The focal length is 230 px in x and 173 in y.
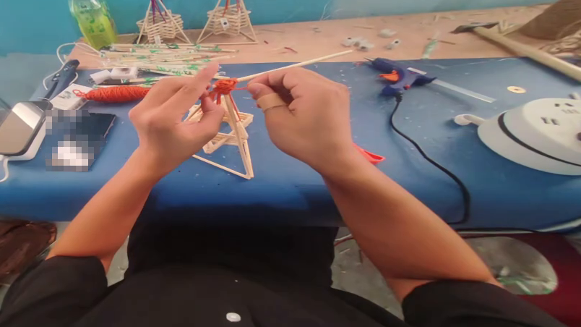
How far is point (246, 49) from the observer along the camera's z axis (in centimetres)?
55.3

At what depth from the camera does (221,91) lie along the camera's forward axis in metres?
0.234

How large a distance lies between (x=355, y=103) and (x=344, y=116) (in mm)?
277

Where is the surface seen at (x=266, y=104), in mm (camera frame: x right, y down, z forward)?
(-20, -76, 240)

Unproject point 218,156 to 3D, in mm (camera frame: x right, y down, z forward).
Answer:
(-103, -10, 365)

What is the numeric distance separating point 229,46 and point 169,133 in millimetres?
494

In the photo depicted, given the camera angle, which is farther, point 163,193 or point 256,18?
point 256,18

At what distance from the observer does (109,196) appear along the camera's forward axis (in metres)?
0.232

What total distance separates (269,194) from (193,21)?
666 mm

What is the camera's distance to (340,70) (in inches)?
21.98

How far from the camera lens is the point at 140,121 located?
17.5cm

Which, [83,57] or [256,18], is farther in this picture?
[256,18]

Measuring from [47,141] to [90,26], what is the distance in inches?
15.53

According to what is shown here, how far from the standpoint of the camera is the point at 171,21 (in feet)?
1.490

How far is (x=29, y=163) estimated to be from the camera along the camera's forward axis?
267 millimetres

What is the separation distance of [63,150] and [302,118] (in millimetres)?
397

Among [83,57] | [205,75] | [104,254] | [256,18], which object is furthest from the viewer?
[256,18]

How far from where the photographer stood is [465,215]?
476 mm

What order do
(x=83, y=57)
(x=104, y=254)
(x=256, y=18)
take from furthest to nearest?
(x=256, y=18), (x=83, y=57), (x=104, y=254)

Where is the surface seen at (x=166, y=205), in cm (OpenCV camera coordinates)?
(-17.6, 9.1, 33.0)

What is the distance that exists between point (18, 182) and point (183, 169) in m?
0.284

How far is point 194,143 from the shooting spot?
22.2 centimetres
